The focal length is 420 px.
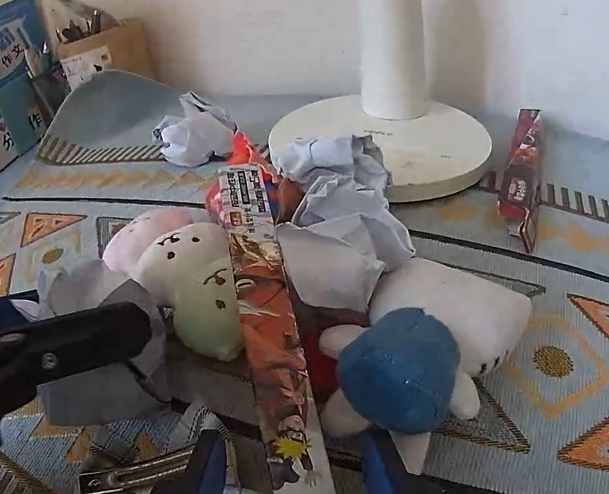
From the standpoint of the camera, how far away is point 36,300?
0.149 meters

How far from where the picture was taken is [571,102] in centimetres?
29.3

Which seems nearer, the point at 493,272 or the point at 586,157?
the point at 493,272

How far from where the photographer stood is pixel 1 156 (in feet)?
1.409

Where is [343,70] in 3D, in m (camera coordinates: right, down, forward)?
(0.037, -0.167, 0.368)

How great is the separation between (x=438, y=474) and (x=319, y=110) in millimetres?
277

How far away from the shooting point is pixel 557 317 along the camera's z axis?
167mm

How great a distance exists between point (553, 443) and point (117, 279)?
0.586 feet

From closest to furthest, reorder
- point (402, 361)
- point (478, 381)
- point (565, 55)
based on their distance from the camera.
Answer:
point (402, 361)
point (478, 381)
point (565, 55)

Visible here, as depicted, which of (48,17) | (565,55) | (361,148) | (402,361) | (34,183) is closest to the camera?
(402,361)

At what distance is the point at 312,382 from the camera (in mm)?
137

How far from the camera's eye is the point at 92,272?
0.152 m

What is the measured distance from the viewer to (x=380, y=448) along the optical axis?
0.322ft

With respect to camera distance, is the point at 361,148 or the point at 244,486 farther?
the point at 361,148

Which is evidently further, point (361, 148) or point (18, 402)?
point (361, 148)

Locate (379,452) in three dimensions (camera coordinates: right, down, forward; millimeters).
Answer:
(20, 52, 96)

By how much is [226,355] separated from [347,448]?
2.29 inches

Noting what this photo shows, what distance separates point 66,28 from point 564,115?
0.487 meters

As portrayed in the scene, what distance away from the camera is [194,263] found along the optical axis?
0.173 meters

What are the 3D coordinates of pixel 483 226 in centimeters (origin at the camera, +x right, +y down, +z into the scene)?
(9.9, -1.5, 21.9)

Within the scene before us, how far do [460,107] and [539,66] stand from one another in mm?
84

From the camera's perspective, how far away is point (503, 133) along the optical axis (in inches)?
11.70

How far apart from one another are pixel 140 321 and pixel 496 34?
0.336m
